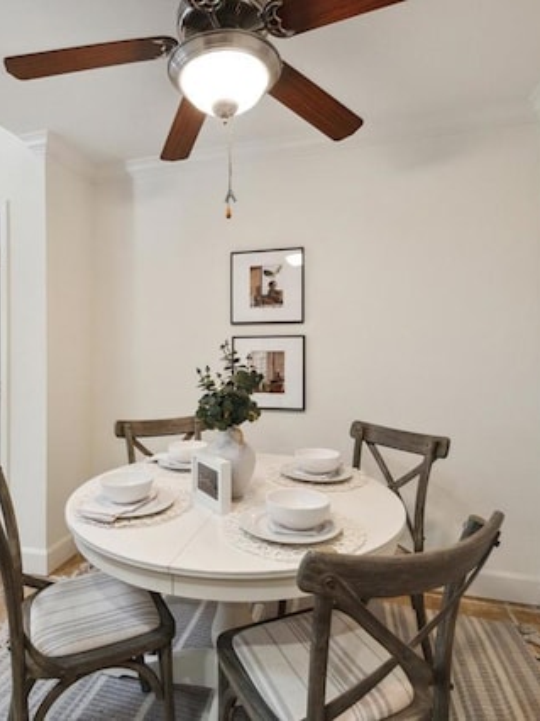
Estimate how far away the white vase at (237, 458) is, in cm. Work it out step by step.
Endpoints: (210, 431), (243, 497)
Real size ≈ 25.1 cm
Size in pixels = sqrt((243 - 210)^2 + (497 - 431)^2) = 74 px
Focal length ≈ 470 px
Depth = focal length * real size / size in pixels = 470 * 25.1 / 74 = 159.4 cm
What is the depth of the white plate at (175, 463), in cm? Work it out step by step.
Endpoints: (153, 457), (191, 468)
Real size ≈ 16.3 cm
Size in pixels = sqrt((191 - 153)^2 + (468 - 457)^2) = 40 px
Depth = focal length * real size / size in pixels = 470 * 16.3 / 40 = 191.5 cm
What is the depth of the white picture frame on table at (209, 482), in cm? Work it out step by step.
Endpoints: (211, 454), (211, 512)
Real size ≈ 18.4 cm
Size in pixels = 512 - 454 = 58 px
Depth = focal length * real size / size in pixels = 470 * 18.4 / 58 = 149.1 cm
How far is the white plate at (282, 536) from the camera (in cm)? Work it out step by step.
Endpoints: (240, 523), (340, 534)
Real size ≈ 27.0 cm
Size in pixels = sqrt((340 - 240)^2 + (534 - 523)^2) = 101 px
Depth = focal length * real size / size in pixels = 470 * 27.0 / 101 = 125.6 cm
